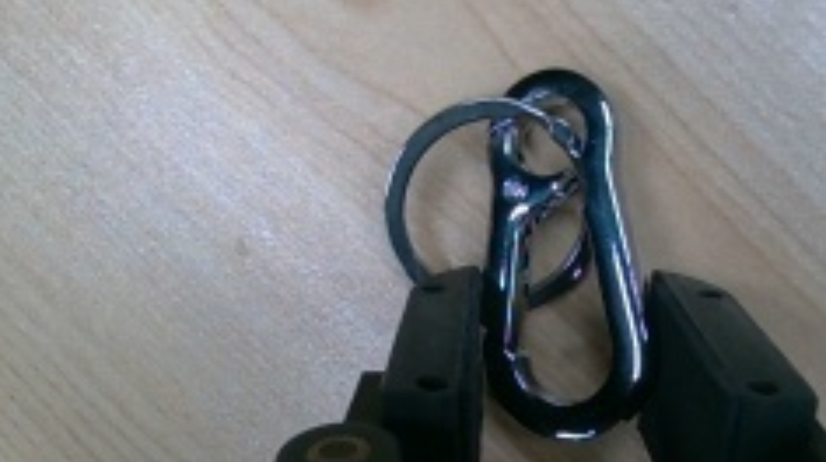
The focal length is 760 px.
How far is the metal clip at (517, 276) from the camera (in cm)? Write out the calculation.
Physical size ≈ 4.3 cm
Edge pixels: (489, 98), (542, 433)
Size in pixels = sqrt((542 - 489)^2 + (433 - 98)^2) = 339 px
Depth = focal length * physical size / size in pixels = 760 * 4.3 / 339 = 9.6 cm
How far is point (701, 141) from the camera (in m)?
0.105
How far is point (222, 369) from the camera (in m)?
0.115
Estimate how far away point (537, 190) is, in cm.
9.1
